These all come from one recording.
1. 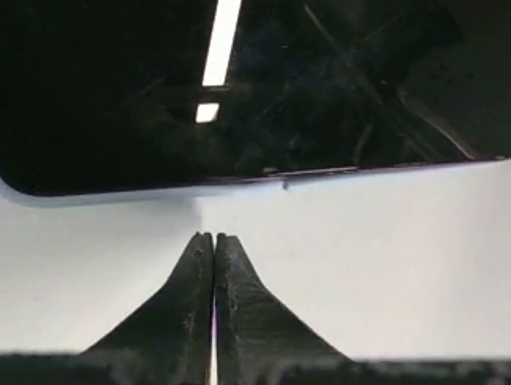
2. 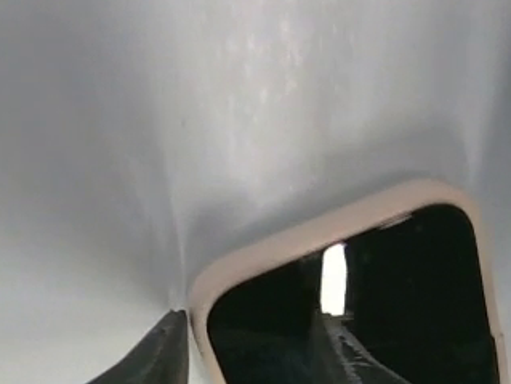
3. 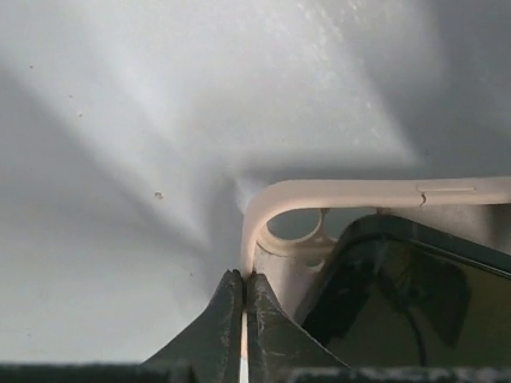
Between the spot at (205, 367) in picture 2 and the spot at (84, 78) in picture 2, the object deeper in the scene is the spot at (205, 367) in picture 2.
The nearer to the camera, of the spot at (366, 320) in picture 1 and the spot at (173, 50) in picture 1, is the spot at (173, 50) in picture 1.
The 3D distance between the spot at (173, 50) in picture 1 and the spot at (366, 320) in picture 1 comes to 0.123 m.
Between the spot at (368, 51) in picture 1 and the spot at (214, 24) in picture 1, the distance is 0.039 m.
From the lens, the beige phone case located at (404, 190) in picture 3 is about 0.147 m away.
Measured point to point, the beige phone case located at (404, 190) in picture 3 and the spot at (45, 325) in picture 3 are 0.127 m apart.
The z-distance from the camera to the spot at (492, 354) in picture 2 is 0.169 m.
